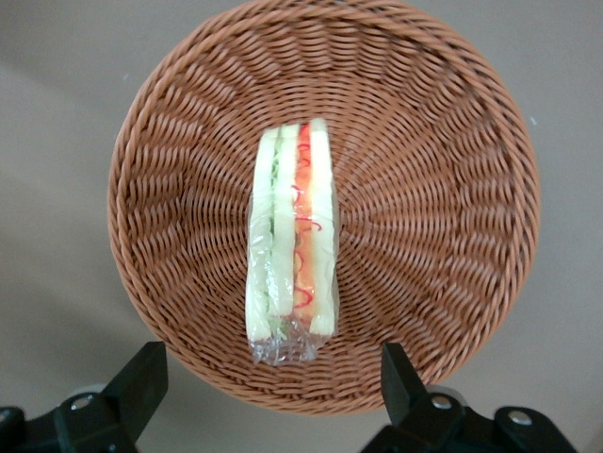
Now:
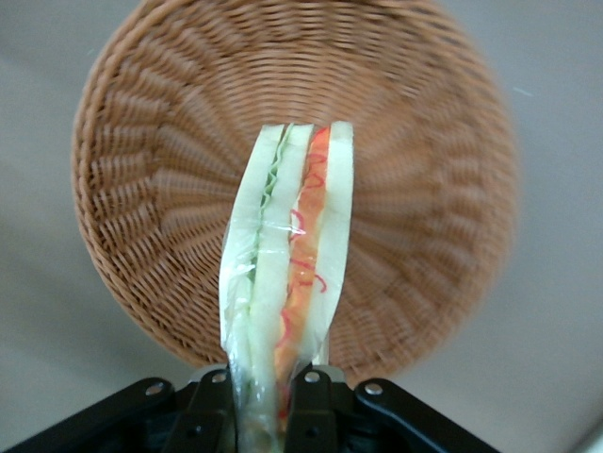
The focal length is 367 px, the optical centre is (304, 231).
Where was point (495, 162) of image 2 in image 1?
[519, 182]
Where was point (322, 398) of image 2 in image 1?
on the gripper
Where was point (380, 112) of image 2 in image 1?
[405, 137]
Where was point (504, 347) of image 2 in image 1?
[521, 363]
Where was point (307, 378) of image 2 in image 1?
on the gripper
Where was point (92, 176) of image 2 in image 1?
[128, 195]
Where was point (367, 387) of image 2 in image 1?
on the gripper
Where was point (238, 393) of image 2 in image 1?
moved
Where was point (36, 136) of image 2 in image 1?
[63, 157]
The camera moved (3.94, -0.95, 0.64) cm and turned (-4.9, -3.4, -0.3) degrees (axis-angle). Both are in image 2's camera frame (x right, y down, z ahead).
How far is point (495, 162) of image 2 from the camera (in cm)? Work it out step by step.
Match in image 1: (519, 182)
Lens distortion: small
With the camera's turn undone = (519, 182) rotated by (4.9, 3.4, 0.3) degrees = (553, 148)
Parallax in x = 553 - 495 = 58 px
Pixels from centre = 553 - 304 = 249 px
Depth = (focal length * move right - pixels from centre * move ahead) / parallax = (367 * 3.94 - 249 * 0.64) / 58 = (1445.98 - 159.36) / 58 = 1286.62 / 58 = 22.2 cm
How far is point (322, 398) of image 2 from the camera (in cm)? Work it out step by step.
Match in image 1: it moves with the camera, so can't triangulate
Depth: about 10.6 cm
